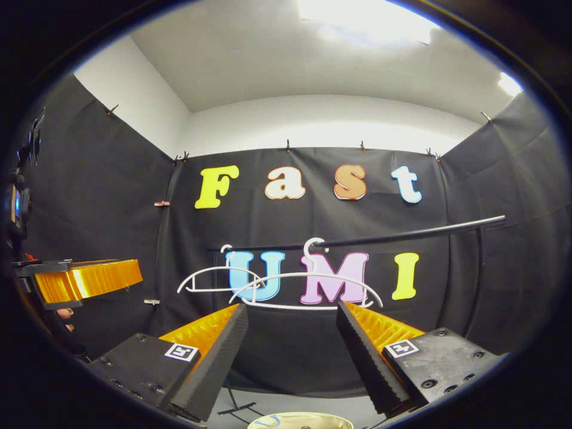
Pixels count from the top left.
[INFO] black rail pixel: (412, 234)
[INFO] pixel (269, 83) → pixel (396, 101) length: 5.0 feet
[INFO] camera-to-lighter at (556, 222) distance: not visible
[INFO] pixel (277, 193) distance from pixel (376, 113): 5.1 feet
